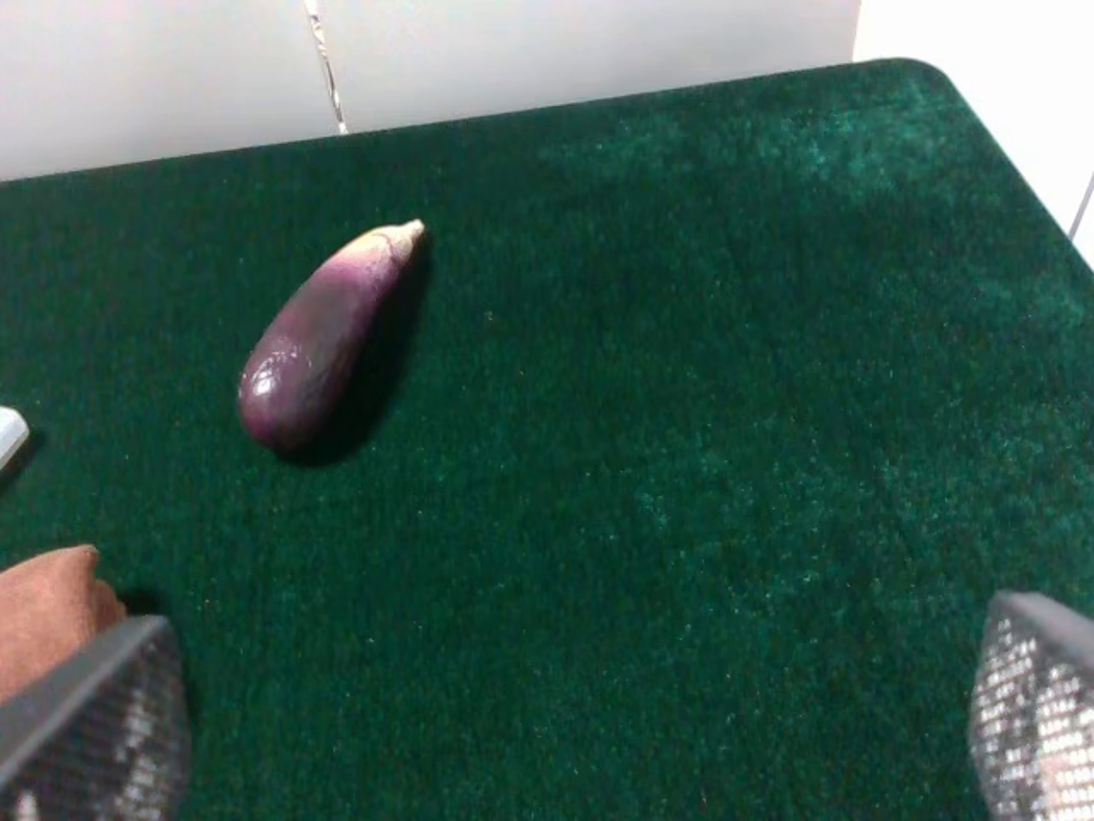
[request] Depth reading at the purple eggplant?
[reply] Looks like 477 millimetres.
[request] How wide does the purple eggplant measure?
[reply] Something like 40 millimetres.
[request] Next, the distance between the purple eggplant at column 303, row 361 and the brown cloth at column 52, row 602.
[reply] Approximately 146 millimetres.
